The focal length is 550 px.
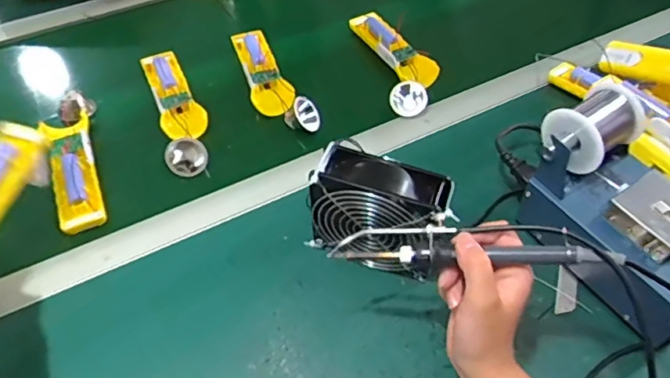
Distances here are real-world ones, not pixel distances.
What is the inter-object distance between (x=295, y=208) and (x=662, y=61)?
44.2 centimetres

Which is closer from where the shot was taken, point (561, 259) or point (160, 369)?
point (561, 259)

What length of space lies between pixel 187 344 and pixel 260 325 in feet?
0.22

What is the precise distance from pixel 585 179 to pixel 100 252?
482mm

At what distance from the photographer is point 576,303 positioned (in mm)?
513

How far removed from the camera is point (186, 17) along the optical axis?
3.494 feet

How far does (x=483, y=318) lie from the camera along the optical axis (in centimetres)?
38.7

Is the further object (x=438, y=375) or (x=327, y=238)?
(x=327, y=238)

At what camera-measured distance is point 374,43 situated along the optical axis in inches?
29.41

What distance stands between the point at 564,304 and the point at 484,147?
19.2 cm

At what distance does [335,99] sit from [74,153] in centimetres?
59.6

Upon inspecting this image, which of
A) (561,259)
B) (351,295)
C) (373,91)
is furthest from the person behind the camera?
(373,91)

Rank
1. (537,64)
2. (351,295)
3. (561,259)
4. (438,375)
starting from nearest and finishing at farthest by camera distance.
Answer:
(561,259) → (438,375) → (351,295) → (537,64)

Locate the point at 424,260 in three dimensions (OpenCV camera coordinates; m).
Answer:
(0.068, 0.054, 0.416)

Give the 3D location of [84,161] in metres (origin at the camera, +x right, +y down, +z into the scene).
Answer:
(-0.276, -0.030, 0.628)

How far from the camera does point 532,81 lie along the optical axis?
2.360 ft

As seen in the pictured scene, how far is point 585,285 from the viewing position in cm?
51.8

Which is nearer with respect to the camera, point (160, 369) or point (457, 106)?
point (160, 369)

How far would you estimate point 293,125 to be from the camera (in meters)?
0.67

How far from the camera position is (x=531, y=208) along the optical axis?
0.54 metres

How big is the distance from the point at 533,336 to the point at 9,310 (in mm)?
486

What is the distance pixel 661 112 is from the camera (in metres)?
0.56

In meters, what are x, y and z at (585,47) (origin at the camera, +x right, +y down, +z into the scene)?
(0.298, -0.168, 0.637)
